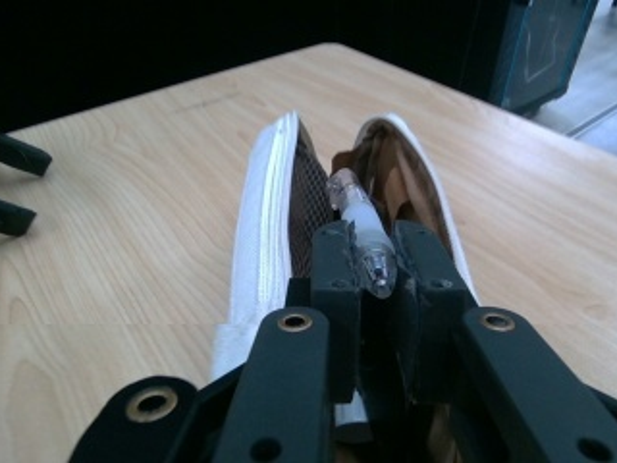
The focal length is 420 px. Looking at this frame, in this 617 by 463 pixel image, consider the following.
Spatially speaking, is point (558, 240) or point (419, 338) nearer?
point (419, 338)

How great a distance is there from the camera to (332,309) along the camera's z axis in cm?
7.5

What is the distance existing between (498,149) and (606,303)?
184 millimetres

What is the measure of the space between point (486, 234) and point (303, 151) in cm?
16.7

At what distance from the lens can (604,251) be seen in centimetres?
28.1

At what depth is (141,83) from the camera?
1.04 m

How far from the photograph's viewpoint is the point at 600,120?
1667mm

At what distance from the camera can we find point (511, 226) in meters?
0.31

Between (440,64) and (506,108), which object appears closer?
(440,64)

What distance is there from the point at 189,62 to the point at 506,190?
0.97m

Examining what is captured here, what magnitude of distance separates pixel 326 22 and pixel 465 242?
1222mm

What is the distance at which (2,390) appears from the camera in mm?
239

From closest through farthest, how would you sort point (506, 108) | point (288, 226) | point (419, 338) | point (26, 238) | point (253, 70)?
point (419, 338) < point (288, 226) < point (26, 238) < point (253, 70) < point (506, 108)

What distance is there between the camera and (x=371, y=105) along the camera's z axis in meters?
0.47

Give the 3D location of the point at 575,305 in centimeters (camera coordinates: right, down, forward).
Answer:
(16.7, 4.6, 24.9)

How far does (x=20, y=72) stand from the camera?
87.6cm

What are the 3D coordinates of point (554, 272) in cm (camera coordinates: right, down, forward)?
(16.6, 2.8, 27.0)

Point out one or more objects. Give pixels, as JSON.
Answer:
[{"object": "clear plastic pen", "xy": [367, 240]}]
